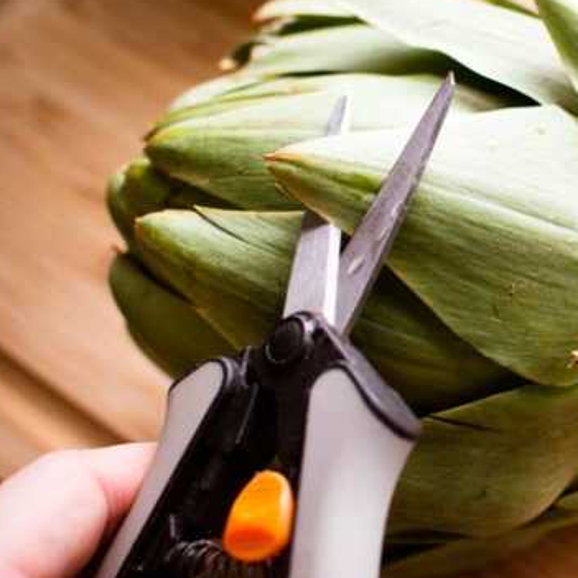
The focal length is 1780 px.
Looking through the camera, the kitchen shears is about twenty-nine centimetres away.
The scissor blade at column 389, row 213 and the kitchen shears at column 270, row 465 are five centimetres apart.
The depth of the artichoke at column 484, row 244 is twenty-nine centimetres.
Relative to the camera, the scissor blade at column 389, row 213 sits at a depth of twenty-eight centimetres.
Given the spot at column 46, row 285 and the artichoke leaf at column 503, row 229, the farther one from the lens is the spot at column 46, row 285.
